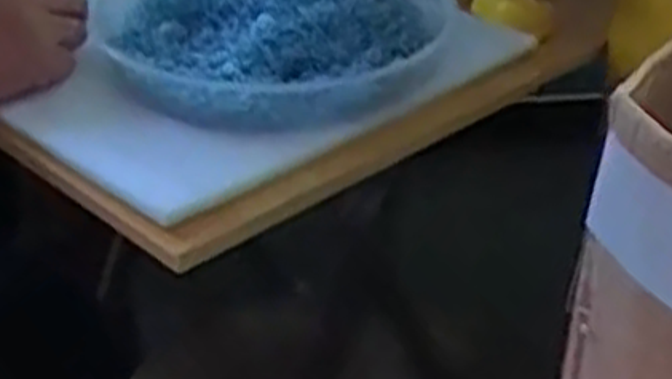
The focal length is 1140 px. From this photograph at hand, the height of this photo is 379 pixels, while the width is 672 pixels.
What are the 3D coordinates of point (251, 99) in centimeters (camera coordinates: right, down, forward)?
(-5.0, -5.2, 67.1)

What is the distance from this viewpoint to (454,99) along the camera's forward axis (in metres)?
0.72

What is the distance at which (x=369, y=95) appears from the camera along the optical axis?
0.67m

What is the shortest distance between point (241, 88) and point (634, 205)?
0.34 metres

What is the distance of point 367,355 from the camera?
3.390 feet

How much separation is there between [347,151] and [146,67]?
13.5cm

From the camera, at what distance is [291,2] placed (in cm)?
72.3

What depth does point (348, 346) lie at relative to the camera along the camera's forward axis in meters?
1.01

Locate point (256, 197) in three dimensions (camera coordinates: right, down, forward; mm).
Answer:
(-44, 4, 630)

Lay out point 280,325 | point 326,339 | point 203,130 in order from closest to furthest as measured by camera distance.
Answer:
point 203,130 < point 326,339 < point 280,325

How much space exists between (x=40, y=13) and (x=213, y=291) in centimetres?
55.9

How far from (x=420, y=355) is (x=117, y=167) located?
48.8 cm

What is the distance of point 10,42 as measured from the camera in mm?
698

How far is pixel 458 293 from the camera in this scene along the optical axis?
3.454 ft

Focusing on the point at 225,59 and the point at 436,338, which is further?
the point at 436,338

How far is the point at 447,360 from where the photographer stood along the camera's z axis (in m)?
1.09

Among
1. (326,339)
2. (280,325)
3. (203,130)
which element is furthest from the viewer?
(280,325)

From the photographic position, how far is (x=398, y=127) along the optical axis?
684 millimetres

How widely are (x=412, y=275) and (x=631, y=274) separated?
2.029 feet

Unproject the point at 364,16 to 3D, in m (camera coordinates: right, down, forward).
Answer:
(0.018, -0.109, 0.727)

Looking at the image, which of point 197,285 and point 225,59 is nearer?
point 225,59

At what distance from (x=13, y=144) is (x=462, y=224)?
20.36 inches

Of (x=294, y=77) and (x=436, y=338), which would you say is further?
(x=436, y=338)
